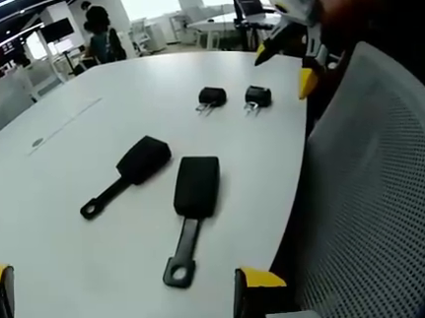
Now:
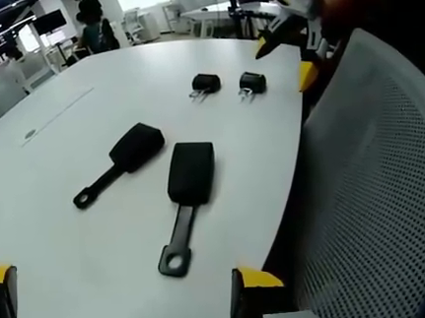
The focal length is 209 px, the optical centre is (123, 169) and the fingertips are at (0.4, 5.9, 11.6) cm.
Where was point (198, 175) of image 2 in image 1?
[203, 189]
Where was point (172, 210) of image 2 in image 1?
[177, 222]
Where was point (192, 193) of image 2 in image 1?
[198, 206]
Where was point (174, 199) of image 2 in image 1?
[179, 212]
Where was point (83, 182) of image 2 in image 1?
[89, 193]
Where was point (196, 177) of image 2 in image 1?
[202, 191]
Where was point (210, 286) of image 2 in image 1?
[213, 297]
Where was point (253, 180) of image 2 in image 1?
[257, 194]
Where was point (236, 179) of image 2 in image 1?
[240, 193]
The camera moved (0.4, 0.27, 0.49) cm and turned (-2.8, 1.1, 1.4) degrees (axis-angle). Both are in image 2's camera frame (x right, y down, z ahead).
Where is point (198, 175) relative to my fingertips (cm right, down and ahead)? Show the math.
Same point in image 1: (203, 189)
Lens distortion: small
Corrected for the turn = (203, 189) rotated by (2.8, -1.1, -1.4) degrees = (199, 177)
Disparity in y = 177 - 175 = 2 px, too small to triangulate
Depth ≈ 21.2 cm
Right of the camera ≈ 7.9 cm
Down from the camera ≈ 0.6 cm
Offset = (right, down, depth) - fingertips = (7.9, 0.6, 21.2) - (0.4, 5.9, 11.6) = (7.5, -5.3, 9.6) cm
Would closing now pinch that exact spot? no
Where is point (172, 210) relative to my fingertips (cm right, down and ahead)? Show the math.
Same point in image 1: (177, 222)
Lens distortion: small
Corrected for the turn = (177, 222) rotated by (2.8, -1.1, -1.4) degrees = (173, 210)
Disparity in x = 173 - 172 = 1 px, too small to triangulate
Depth ≈ 22.8 cm
Right of the camera = (x - centre x) × depth / focal length = (172 - 123) × 22.8 / 209 = 5.3 cm
Down from the camera = (y - centre y) × depth / focal length = (210 - 169) × 22.8 / 209 = 4.5 cm
Offset = (right, down, depth) - fingertips = (5.3, 4.5, 22.8) - (0.4, 5.9, 11.6) = (4.9, -1.4, 11.2) cm
Would closing now pinch that exact spot? no
